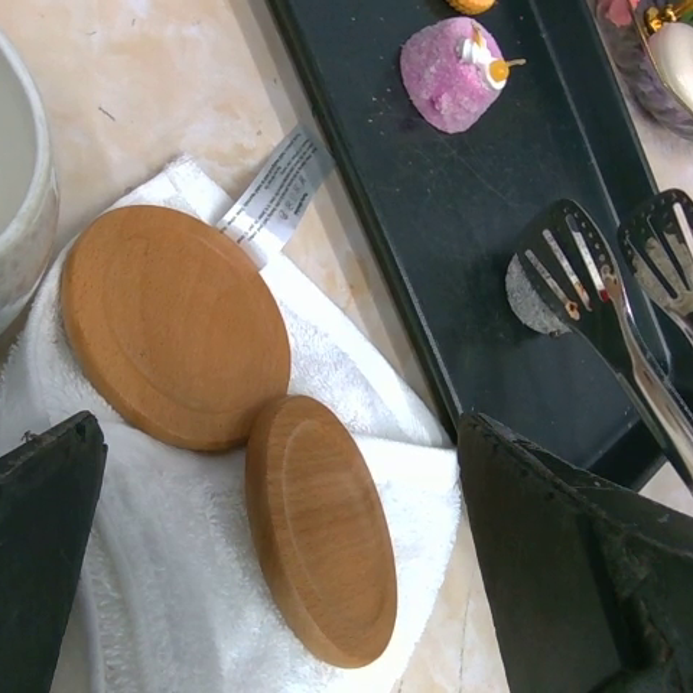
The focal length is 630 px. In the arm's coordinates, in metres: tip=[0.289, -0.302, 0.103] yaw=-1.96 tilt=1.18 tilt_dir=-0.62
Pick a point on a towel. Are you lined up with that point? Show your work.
Towel: at (181, 620)
Spot straight below the gripper: (197, 445)
Offset right in the image ≈ -0.016 m
Offset up in the image ≈ -0.045 m
Image right, in the arm's axes = (cos(yaw), sin(yaw)) = (cos(-1.96), sin(-1.96)) = (-0.379, -0.925)
Image up, in the arm's axes = (-sin(yaw), cos(yaw)) = (0.925, -0.379)
Move = offset right × image right + offset up × image up = -0.016 × (-0.379, -0.925) + (-0.045) × (0.925, -0.379) = (-0.036, 0.032) m
New position = tip + move = (0.289, -0.302) + (-0.036, 0.032) = (0.253, -0.270) m
Distance to move = √((-0.036)² + 0.032²) = 0.048 m
Lined up (within 0.02 m)? 0.048 ≥ 0.02, so no
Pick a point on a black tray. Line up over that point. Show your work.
Black tray: at (449, 191)
Spot straight below the gripper: (197, 445)
Offset right in the image ≈ 0.151 m
Offset up in the image ≈ 0.143 m
Image right, in the arm's axes = (cos(yaw), sin(yaw)) = (cos(-1.96), sin(-1.96)) = (-0.379, -0.925)
Image up, in the arm's axes = (-sin(yaw), cos(yaw)) = (0.925, -0.379)
Move = offset right × image right + offset up × image up = 0.151 × (-0.379, -0.925) + 0.143 × (0.925, -0.379) = (0.075, -0.194) m
New position = tip + move = (0.289, -0.302) + (0.075, -0.194) = (0.364, -0.496) m
Distance to move = √(0.075² + (-0.194)²) = 0.208 m
Lined up to begin with (within 0.02 m)? 0.208 ≥ 0.02, so no
